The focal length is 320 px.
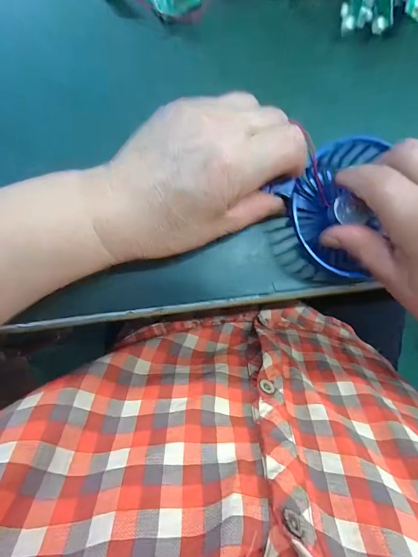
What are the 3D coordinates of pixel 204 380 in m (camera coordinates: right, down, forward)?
(-0.004, 0.080, 0.244)

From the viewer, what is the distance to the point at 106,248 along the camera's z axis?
181 millimetres

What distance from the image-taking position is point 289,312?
37.2 cm

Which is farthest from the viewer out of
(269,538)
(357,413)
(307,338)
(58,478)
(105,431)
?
(307,338)

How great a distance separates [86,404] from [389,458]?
0.658 ft

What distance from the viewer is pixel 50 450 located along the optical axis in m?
0.172

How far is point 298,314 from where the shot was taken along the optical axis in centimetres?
37.7

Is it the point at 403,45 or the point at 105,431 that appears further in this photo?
the point at 403,45

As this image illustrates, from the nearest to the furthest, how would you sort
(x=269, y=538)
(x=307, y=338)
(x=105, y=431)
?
1. (x=269, y=538)
2. (x=105, y=431)
3. (x=307, y=338)

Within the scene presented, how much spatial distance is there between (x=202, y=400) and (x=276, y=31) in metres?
0.276

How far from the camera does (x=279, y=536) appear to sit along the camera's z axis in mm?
145

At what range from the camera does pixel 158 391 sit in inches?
9.09

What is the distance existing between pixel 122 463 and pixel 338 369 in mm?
195

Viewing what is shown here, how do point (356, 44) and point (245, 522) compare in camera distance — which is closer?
point (245, 522)

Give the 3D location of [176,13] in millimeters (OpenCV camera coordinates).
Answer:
(-23, -184, 233)

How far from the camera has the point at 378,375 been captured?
281 mm

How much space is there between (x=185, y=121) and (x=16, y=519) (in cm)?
21.2

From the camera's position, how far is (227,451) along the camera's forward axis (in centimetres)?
19.4

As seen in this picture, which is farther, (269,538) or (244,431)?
(244,431)

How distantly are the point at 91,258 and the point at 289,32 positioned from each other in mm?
222

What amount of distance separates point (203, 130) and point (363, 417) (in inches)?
8.72

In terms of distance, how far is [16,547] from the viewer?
0.138 meters

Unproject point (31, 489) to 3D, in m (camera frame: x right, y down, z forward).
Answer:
(-0.091, 0.108, 0.156)
